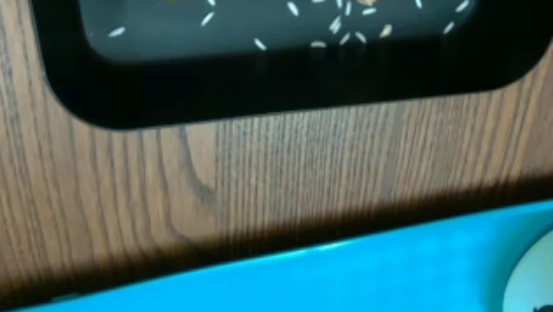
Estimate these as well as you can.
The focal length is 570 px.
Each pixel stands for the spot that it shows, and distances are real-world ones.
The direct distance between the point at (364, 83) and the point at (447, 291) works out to 16.2 cm.
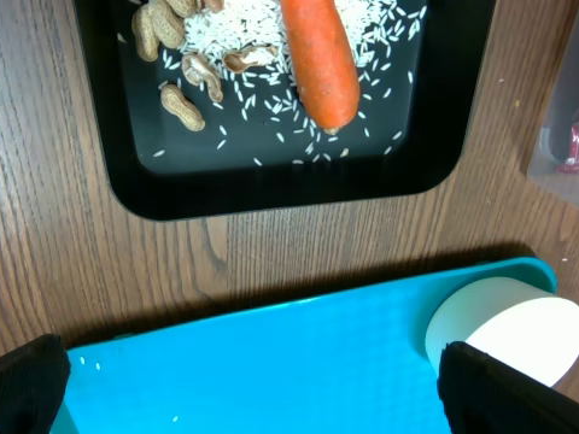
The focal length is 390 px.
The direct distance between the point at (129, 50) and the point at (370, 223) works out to 18.6 cm.
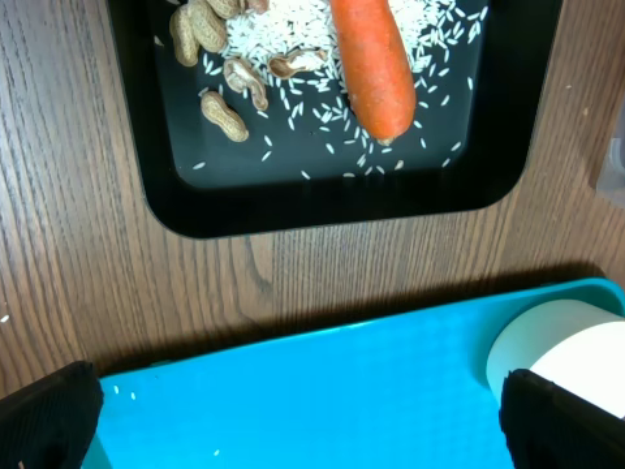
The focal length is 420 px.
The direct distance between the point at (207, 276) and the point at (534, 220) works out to 21.8 cm.
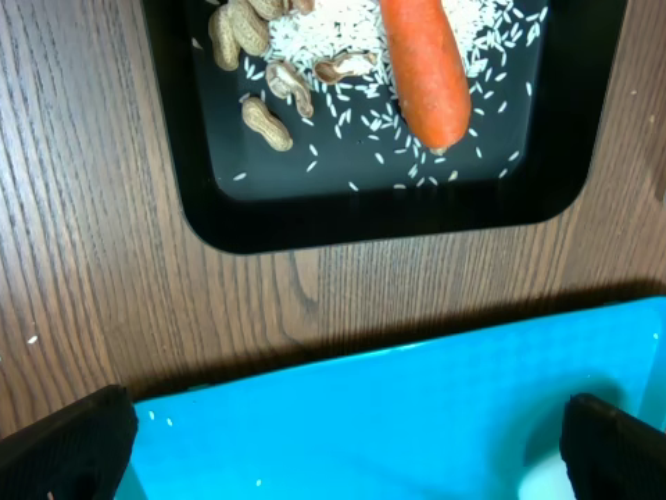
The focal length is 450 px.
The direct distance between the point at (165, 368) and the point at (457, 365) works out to 18.6 cm.
